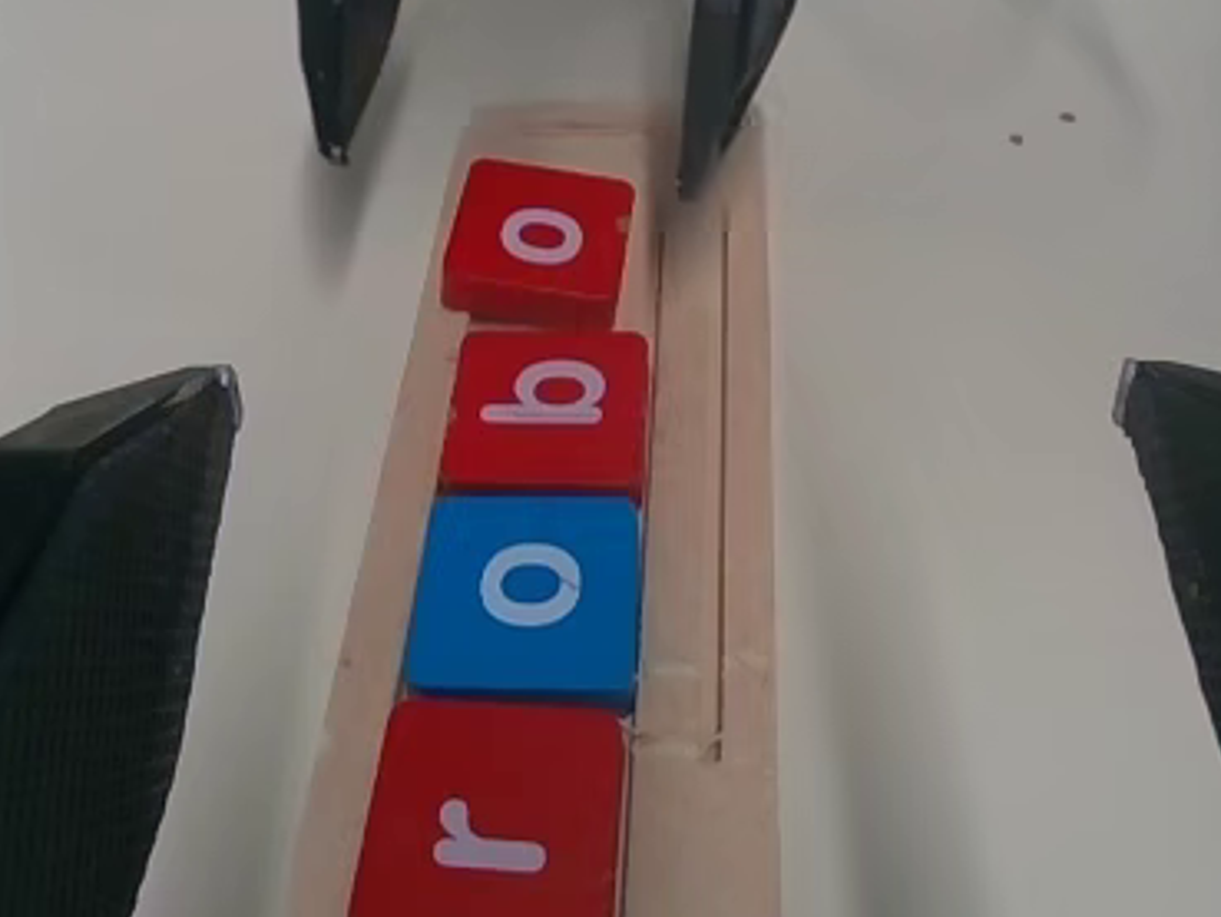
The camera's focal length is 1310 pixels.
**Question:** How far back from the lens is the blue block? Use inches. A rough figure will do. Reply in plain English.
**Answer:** The blue block has a depth from the camera of 7 inches.

